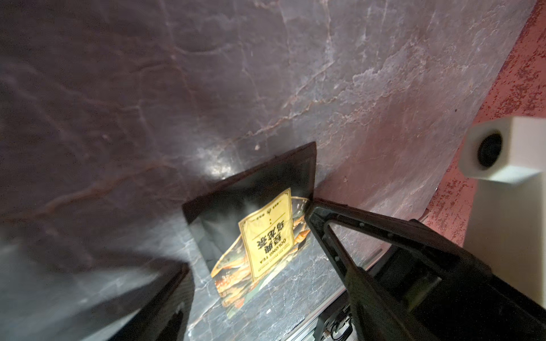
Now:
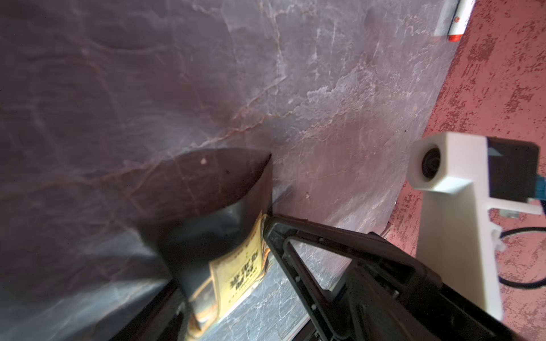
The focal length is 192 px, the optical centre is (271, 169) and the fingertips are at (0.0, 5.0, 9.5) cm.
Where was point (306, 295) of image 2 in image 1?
[344, 272]
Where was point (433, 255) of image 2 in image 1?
[484, 246]
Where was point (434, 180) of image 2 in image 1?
[492, 168]
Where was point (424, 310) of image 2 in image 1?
[469, 299]
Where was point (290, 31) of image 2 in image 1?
[341, 14]
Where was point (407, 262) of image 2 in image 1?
[453, 251]
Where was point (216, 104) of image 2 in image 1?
[270, 95]
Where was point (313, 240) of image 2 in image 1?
[353, 224]
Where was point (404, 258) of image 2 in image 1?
[449, 247]
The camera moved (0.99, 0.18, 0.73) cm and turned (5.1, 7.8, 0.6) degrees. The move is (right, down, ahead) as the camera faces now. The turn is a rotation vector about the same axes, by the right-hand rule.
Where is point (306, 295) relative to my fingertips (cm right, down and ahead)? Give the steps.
Match in image 1: (344, 272)
Lens distortion: small
Without the rotation = (344, 272) rotated by (-5.1, -7.8, -0.6) degrees = (320, 289)
Disparity in x = 320 − 306 = 14 px
Pixels from centre = 320 − 271 = 49 px
Depth = (focal length × move right − pixels from centre × move ahead) / disparity = (192 × 0.99 − 49 × 0.73) / 14 = (190.08 − 35.77) / 14 = 154.31 / 14 = 11.0 cm
Right of the camera ≈ 2.1 cm
Down from the camera ≈ 6.8 cm
Offset = (right, down, depth) − fingertips = (2.1, 6.8, 11.0) − (0.0, 5.0, 9.5) = (2.1, 1.8, 1.5) cm
Would closing now pinch that exact spot? no
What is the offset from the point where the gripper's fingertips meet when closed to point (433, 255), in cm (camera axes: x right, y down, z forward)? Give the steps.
Match in image 1: (484, 246)
Lens distortion: small
Without the rotation = (484, 246) rotated by (-5.1, -7.8, -0.6) degrees = (440, 253)
Disparity in x = 440 − 433 = 7 px, too small to triangulate
Depth ≈ 11.8 cm
Right of the camera ≈ 10.0 cm
Down from the camera ≈ 5.0 cm
Offset = (right, down, depth) − fingertips = (10.0, 5.0, 11.8) − (0.0, 5.0, 9.5) = (10.0, 0.0, 2.3) cm
Would closing now pinch that exact spot? no
